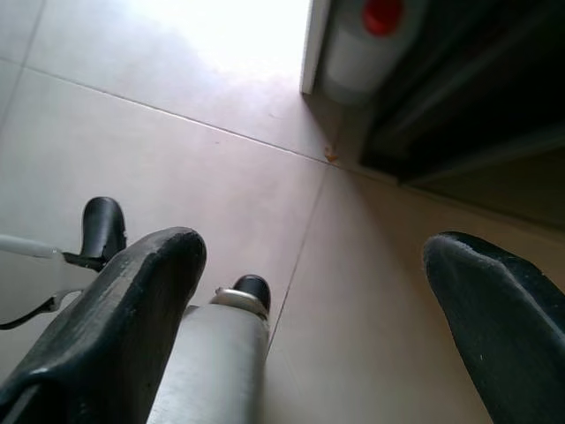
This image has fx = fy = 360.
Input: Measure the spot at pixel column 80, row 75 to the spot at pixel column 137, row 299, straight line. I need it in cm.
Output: 70.2 centimeters
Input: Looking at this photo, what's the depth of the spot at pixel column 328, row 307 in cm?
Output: 62.9 centimeters
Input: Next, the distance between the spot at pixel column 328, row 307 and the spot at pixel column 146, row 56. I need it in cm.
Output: 55.2 centimeters
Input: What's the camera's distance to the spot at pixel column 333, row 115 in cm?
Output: 62.6 centimeters
